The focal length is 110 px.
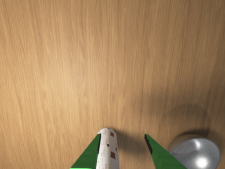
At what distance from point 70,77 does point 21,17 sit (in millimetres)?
158

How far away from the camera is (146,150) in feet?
1.008

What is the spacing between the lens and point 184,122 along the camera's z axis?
0.953 feet

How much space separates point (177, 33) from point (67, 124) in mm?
346

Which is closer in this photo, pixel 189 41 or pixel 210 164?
pixel 189 41

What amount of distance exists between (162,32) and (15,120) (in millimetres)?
421

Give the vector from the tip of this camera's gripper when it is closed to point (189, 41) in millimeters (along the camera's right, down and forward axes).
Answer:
(164, -174, 90)

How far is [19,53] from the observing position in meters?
0.238

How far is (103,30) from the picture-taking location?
0.765 ft

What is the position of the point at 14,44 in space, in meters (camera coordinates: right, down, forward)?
(-0.216, -0.087, 0.234)

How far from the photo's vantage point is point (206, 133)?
0.301 m

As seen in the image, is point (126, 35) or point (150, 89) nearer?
point (126, 35)

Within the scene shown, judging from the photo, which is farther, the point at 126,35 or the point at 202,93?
the point at 202,93

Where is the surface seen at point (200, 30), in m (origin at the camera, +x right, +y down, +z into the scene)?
(0.199, -0.122, 0.239)

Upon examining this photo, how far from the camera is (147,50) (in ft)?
0.805

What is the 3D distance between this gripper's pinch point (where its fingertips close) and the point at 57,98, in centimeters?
19.3

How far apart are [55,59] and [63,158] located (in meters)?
0.277

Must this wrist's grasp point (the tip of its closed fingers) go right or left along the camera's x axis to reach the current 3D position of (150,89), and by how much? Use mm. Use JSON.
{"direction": "right", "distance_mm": 81}

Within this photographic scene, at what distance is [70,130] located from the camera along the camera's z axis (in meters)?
0.285

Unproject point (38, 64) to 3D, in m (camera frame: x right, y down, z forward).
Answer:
(-0.171, -0.045, 0.245)

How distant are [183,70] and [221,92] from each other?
12.3 centimetres

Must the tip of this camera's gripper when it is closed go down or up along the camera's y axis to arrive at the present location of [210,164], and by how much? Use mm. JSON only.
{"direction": "down", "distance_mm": 138}

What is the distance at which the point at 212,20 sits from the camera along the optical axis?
23.5 cm

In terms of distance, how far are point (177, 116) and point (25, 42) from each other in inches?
16.23

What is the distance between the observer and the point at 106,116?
0.916 ft
